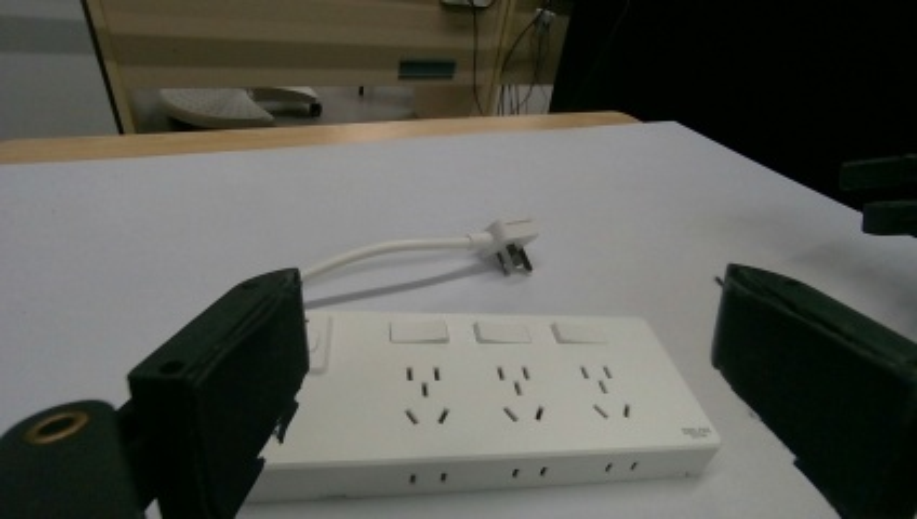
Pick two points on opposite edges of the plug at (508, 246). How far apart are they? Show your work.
True size: about 3.7 cm
Edge pixels: (504, 273), (513, 222)
Apparent size = sqrt((513 - 504)^2 + (273 - 222)^2) = 52 px
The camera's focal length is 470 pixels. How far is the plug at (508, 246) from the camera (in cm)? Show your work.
Depth = focal length * true size / apparent size = 470 * 3.7 / 52 = 33.4 cm
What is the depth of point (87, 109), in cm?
116.8
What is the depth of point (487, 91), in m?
1.772
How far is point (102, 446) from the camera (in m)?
0.055
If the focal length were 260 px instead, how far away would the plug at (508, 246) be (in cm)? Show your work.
Depth = focal length * true size / apparent size = 260 * 3.7 / 52 = 18.5 cm
